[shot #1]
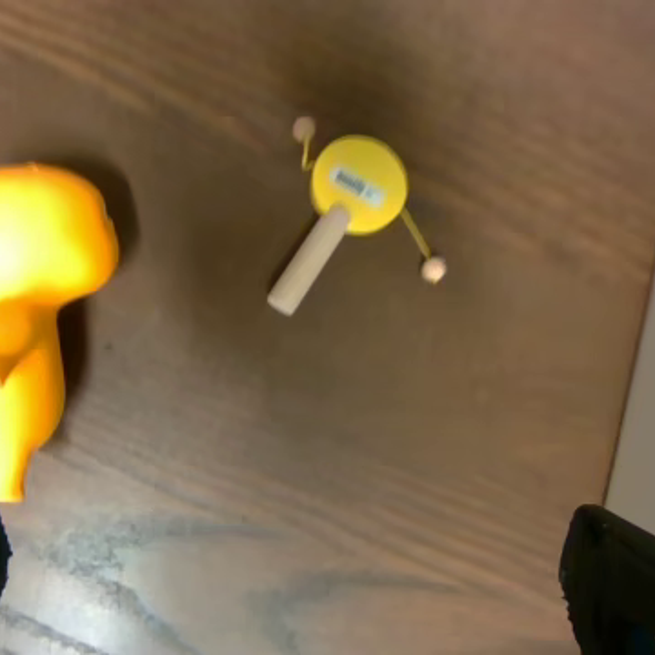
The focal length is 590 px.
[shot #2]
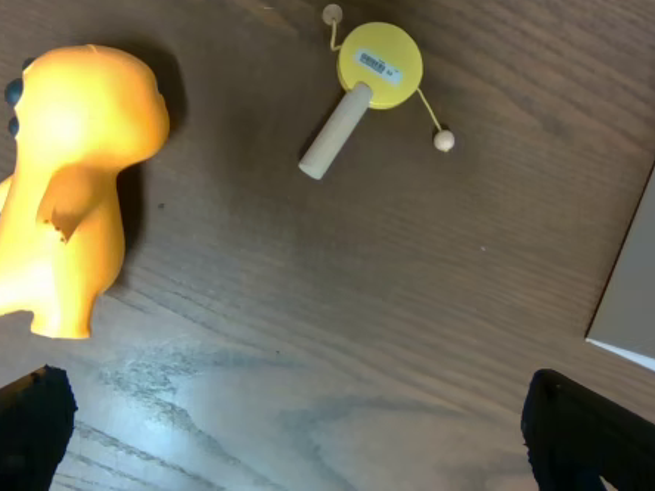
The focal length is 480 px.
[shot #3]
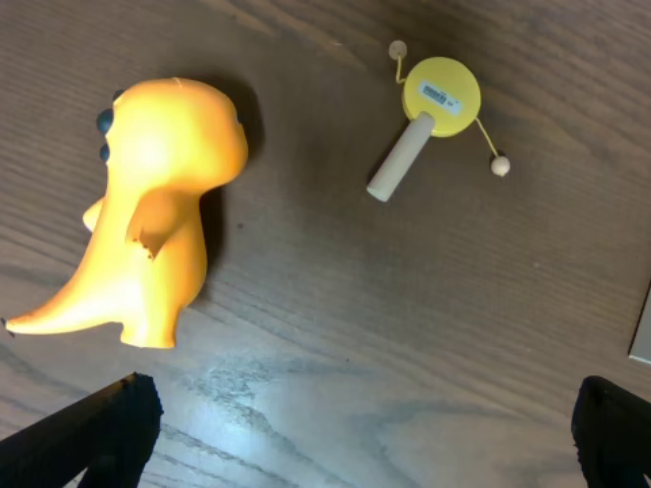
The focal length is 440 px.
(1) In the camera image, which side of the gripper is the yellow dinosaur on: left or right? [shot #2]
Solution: Left.
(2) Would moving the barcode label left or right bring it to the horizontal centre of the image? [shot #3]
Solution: Left.
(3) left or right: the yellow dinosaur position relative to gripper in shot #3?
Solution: Left.
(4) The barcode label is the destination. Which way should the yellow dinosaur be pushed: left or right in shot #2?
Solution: Right.
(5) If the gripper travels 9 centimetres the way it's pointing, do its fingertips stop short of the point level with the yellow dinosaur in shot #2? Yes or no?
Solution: Yes.
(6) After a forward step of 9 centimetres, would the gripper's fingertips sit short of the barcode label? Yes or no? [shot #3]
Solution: Yes.
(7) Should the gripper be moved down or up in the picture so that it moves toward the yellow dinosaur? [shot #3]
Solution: Up.
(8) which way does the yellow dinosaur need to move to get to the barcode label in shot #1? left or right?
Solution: Right.
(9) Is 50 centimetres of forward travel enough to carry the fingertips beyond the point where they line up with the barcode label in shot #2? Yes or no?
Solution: Yes.
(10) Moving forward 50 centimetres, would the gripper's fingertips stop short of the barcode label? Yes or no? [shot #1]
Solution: No.
